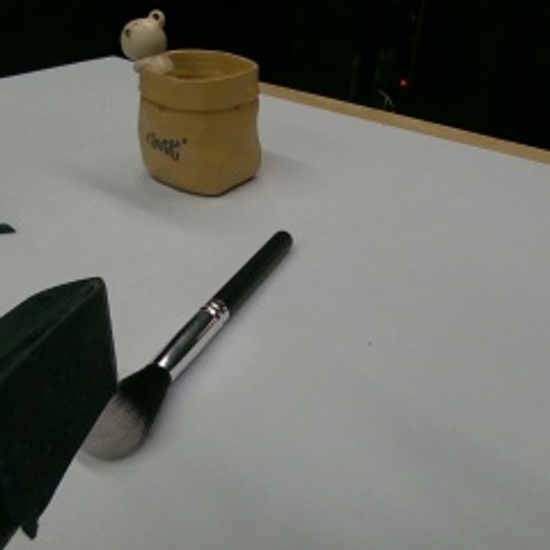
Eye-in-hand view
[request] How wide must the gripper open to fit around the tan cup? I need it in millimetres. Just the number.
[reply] 77
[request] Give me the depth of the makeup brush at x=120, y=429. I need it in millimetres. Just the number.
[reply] 166
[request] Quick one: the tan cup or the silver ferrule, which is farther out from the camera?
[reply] tan cup
